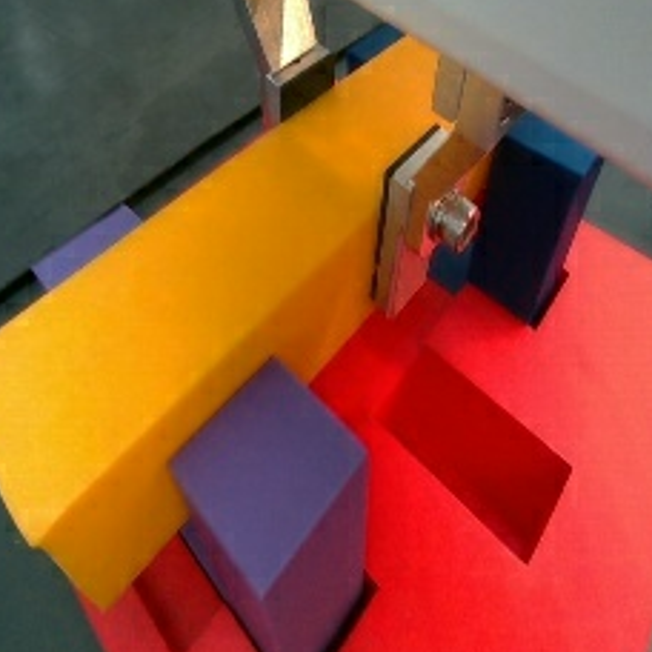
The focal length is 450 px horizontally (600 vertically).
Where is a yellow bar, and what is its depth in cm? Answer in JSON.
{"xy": [78, 407], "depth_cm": 8.4}
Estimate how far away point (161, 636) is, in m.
0.13
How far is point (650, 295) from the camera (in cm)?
18.8
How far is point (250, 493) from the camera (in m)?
0.09
